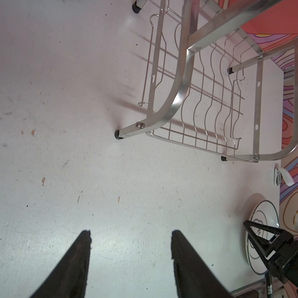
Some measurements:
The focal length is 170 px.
Relative to my gripper, is the chrome dish rack @ [182, 85] on the left or the right?

right

How far must the jaws travel forward to reach the level of the chrome dish rack @ [182, 85] in cm?

11.1

